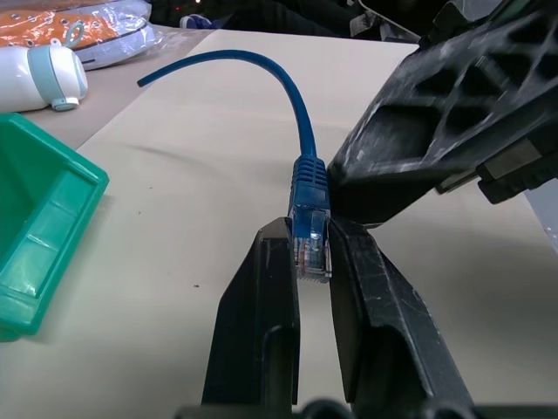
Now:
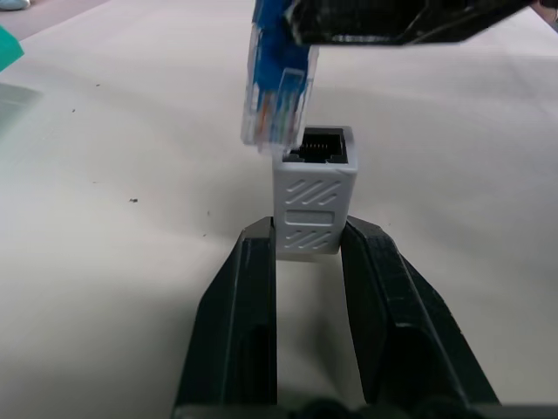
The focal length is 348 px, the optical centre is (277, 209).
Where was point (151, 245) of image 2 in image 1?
[213, 315]
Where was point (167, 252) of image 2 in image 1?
hidden
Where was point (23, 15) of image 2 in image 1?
[77, 116]
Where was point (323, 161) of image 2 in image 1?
moved
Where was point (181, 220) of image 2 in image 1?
hidden
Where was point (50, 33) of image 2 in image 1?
[102, 135]
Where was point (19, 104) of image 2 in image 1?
[101, 207]
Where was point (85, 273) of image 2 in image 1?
[178, 335]
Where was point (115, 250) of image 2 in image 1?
[192, 319]
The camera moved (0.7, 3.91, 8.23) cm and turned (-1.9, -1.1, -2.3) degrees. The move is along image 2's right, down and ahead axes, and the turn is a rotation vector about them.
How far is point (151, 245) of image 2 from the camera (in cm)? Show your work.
In image 1: (213, 315)
Lens distortion: small
With the camera's turn undone = (213, 315) rotated by (1.9, 1.1, 2.3) degrees = (217, 300)
Parallax in x = 217 − 151 = 66 px
Pixels from centre = 217 − 277 = -60 px
Depth = (focal length × move right − pixels from centre × move ahead) / parallax = (348 × 0.7 − (-60) × 8.23) / 66 = (243.6 − (-493.8)) / 66 = 737.4 / 66 = 11.2 cm
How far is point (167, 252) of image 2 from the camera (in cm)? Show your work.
In image 1: hidden, so can't triangulate
Depth by eye ≈ 11.0 cm
